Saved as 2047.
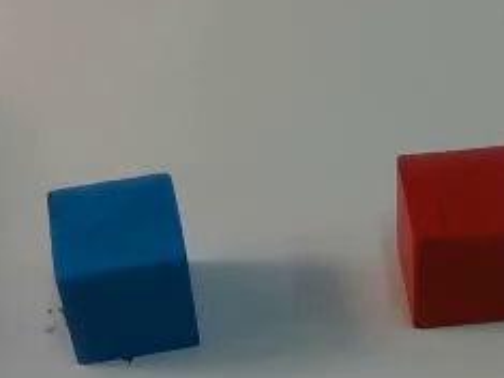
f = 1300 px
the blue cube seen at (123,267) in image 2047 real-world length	7.0cm.
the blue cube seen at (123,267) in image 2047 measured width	4.9cm.
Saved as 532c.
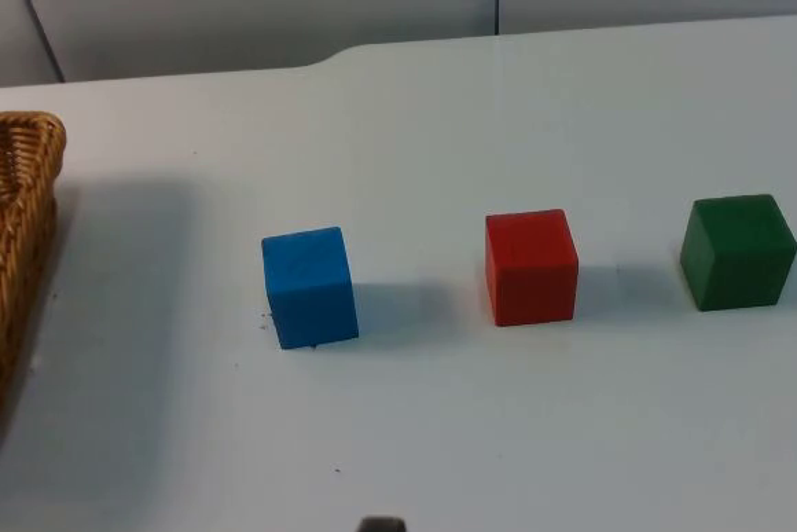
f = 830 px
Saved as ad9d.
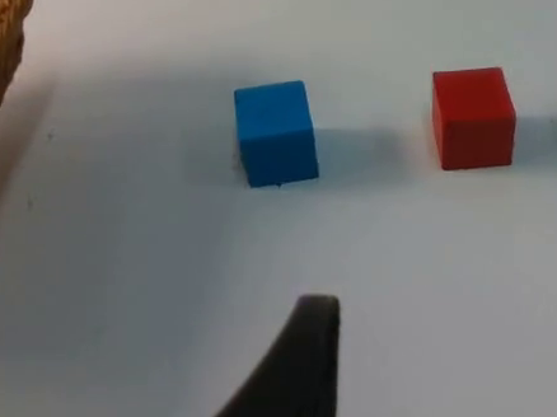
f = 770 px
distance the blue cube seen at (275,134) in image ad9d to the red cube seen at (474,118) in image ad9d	13.1cm.
